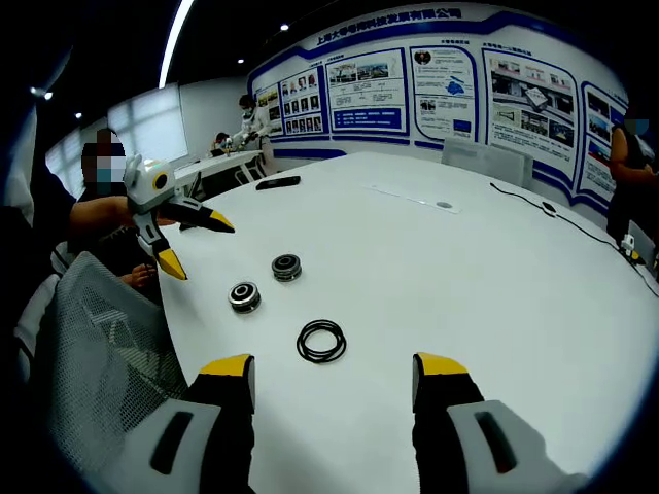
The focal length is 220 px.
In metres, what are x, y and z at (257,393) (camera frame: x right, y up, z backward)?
(-0.070, -0.128, -0.165)

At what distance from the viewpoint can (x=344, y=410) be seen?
151mm

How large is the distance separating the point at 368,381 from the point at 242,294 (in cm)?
17.6

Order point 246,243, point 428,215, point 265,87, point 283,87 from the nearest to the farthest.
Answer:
point 246,243 → point 428,215 → point 283,87 → point 265,87

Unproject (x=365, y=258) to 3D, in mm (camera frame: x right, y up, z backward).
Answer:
(47, -5, -328)

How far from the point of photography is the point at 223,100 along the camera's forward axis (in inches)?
118.01

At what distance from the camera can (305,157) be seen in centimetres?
305.9

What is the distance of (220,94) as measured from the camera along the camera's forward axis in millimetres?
2899

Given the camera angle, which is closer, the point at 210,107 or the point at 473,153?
the point at 473,153

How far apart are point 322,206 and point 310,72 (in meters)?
2.87

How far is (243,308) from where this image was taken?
0.803ft

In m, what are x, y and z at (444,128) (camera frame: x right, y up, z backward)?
(1.043, 1.205, -1.614)

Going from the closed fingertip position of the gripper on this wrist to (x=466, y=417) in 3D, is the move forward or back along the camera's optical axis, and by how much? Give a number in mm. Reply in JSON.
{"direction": "back", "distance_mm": 81}

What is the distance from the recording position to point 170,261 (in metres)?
0.21

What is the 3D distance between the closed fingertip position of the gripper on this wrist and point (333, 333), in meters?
0.10

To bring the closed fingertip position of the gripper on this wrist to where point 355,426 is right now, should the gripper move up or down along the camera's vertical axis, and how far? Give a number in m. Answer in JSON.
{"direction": "down", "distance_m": 0.078}

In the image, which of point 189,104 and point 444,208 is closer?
point 444,208

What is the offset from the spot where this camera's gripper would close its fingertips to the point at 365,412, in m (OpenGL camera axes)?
(0.022, -0.070, -0.022)

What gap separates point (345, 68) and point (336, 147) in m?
1.09

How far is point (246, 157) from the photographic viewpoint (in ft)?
6.03

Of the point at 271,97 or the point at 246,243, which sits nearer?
the point at 246,243

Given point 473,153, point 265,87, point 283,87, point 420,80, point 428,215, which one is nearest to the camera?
point 428,215

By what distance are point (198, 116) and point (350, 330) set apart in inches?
176.46

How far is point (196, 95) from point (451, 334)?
4.72 meters

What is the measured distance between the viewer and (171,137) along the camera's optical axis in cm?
265.4

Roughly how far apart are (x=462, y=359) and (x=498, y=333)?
64 millimetres

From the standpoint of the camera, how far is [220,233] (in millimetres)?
443
